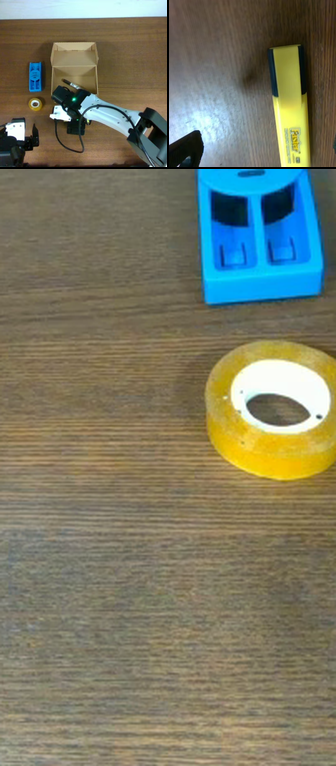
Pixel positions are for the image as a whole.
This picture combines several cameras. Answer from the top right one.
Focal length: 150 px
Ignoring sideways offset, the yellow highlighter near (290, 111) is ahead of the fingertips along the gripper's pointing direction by 2 centimetres.
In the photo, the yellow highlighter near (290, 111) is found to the right of the gripper.
